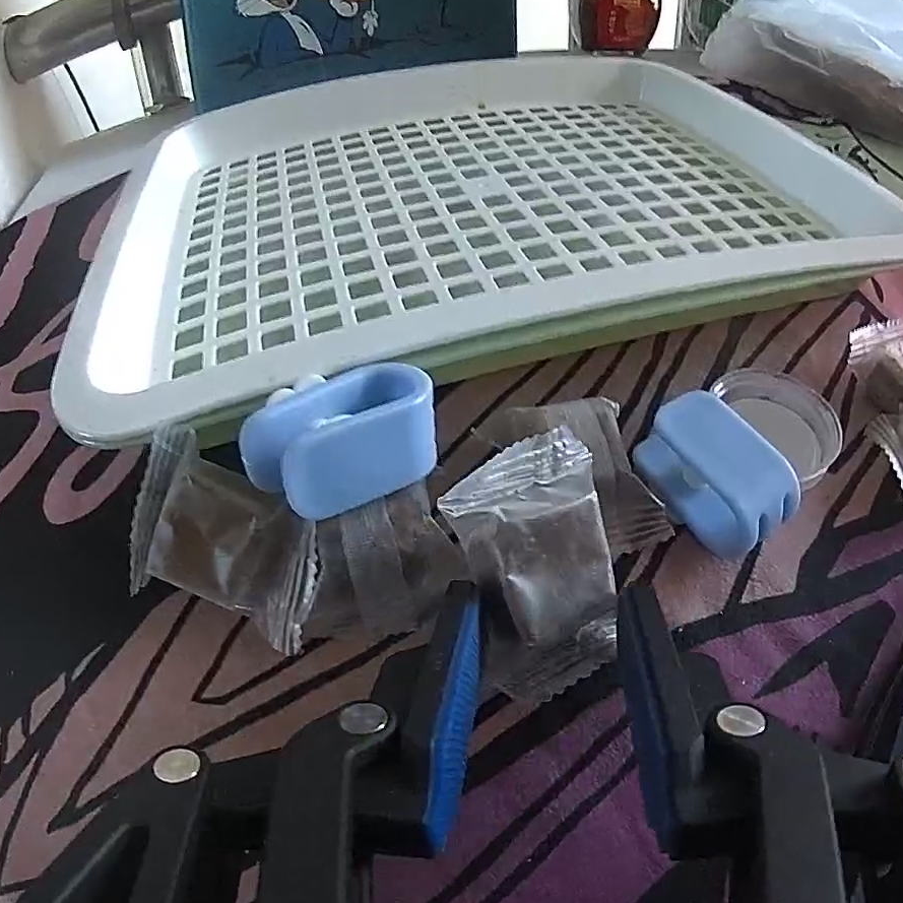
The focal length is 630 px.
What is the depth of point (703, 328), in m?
0.213
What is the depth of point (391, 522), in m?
0.129
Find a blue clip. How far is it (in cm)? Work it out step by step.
Pixel: (719, 475)
Opposite edges: (655, 418), (773, 529)
Apparent size = √((773 − 655)² + (529 − 418)²) = 162 px
Actual size ≈ 3.8 cm
Depth = focal length × actual size ÷ apparent size = 630 × 3.8 ÷ 162 = 14.8 cm
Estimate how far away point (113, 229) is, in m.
0.190
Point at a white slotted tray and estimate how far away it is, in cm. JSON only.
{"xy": [426, 214], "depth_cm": 23.8}
